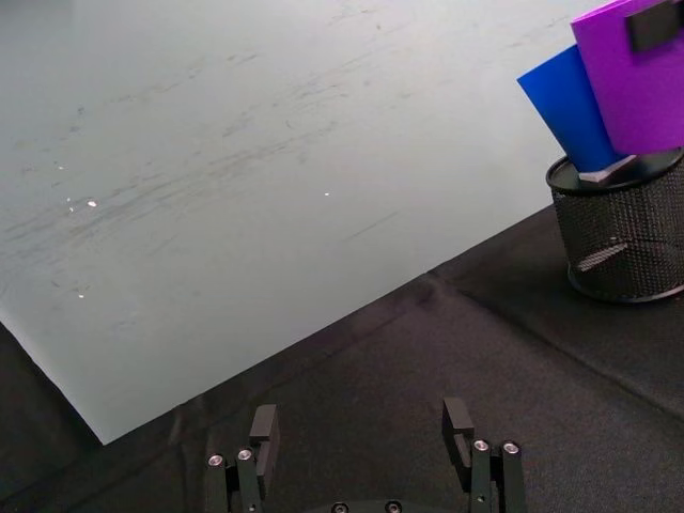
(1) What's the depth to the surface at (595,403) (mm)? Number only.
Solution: 255
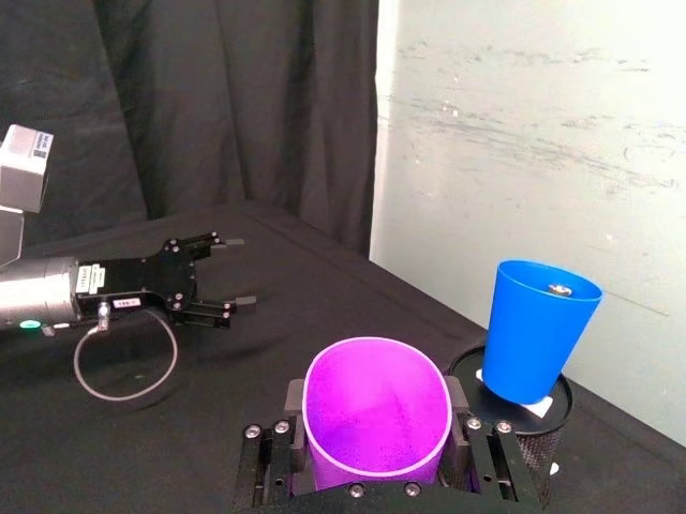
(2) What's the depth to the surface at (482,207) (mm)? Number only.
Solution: 812
